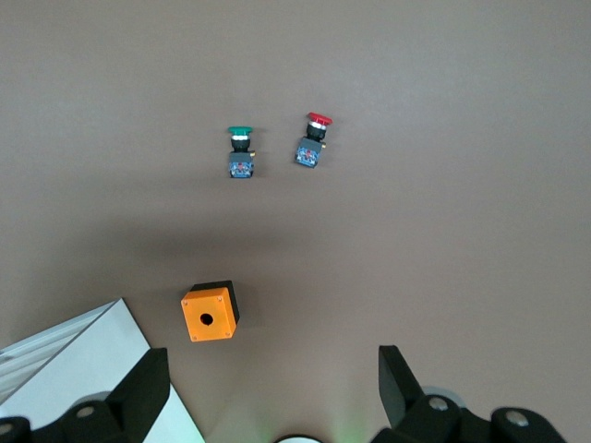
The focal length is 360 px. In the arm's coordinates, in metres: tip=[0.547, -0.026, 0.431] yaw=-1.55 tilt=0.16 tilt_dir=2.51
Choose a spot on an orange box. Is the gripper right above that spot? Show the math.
Orange box: at (210, 308)
Spot straight below the gripper: (313, 195)
Gap right in the image ≈ -0.167 m
Gap up in the image ≈ -0.176 m
Image right, in the arm's axes = (cos(yaw), sin(yaw)) = (cos(-1.55), sin(-1.55)) = (0.021, -1.000)
Image up, in the arm's axes = (-sin(yaw), cos(yaw)) = (1.000, 0.021)
Move = gap right × image right + gap up × image up = -0.167 × (0.021, -1.000) + (-0.176) × (1.000, 0.021) = (-0.180, 0.163) m
New position = tip + move = (0.547, -0.026) + (-0.180, 0.163) = (0.367, 0.137) m
Length of the move = √((-0.180)² + 0.163²) = 0.243 m
Lined up (within 0.02 m)? 0.243 ≥ 0.02, so no
